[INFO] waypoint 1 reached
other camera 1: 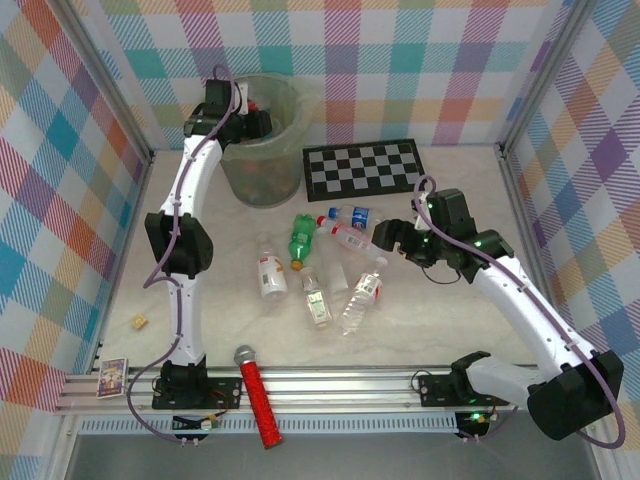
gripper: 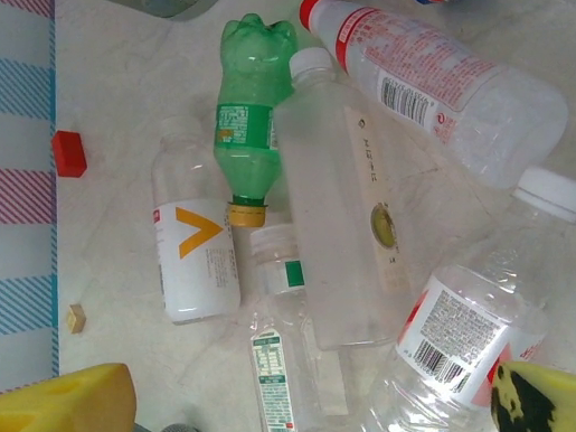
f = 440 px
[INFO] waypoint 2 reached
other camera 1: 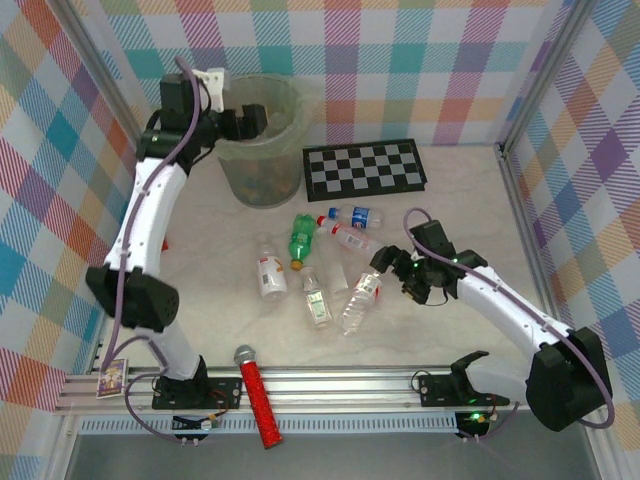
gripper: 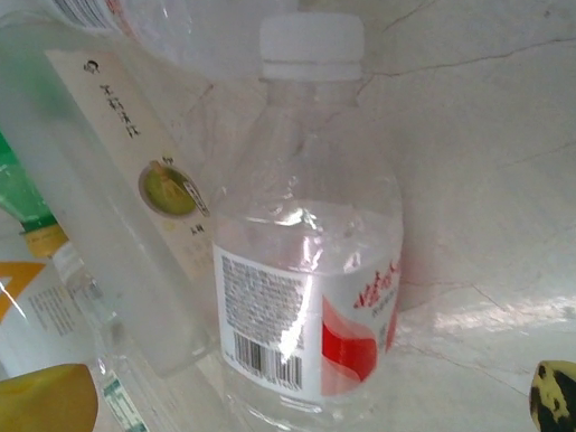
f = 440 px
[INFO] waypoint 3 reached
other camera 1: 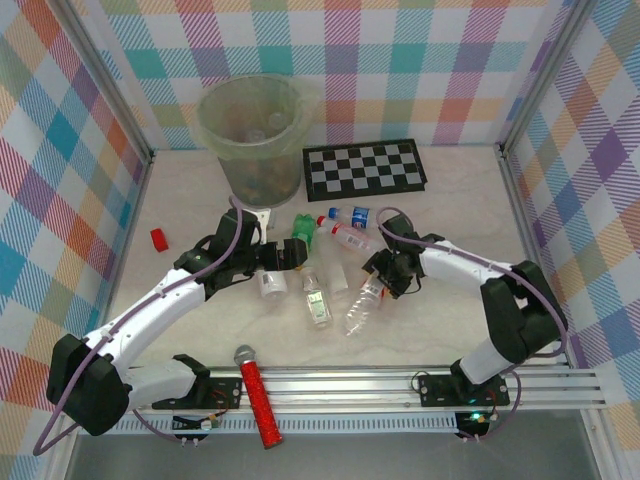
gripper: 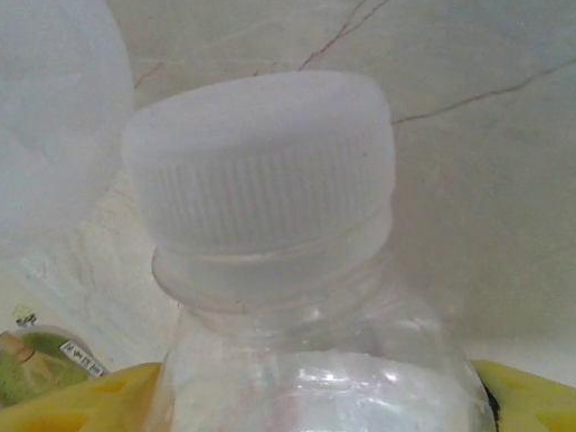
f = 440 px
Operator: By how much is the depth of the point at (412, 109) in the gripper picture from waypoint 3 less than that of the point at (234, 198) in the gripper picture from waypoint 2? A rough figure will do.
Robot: 6 cm
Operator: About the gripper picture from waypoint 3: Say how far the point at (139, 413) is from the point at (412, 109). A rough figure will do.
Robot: 7 cm
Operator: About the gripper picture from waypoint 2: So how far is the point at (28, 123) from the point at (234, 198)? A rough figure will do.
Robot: 13 cm
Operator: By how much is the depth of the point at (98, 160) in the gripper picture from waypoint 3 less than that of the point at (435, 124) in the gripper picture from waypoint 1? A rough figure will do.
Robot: 11 cm
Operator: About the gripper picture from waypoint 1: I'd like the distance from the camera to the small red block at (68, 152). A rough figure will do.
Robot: 62 cm
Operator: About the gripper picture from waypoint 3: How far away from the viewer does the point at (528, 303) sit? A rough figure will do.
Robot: 9 cm
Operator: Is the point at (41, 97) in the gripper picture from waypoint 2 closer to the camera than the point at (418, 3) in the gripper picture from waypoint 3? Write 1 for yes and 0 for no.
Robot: 0
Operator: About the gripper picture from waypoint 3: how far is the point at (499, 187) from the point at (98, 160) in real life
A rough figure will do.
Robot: 10 cm
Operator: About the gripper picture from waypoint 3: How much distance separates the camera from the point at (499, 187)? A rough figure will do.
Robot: 8 cm
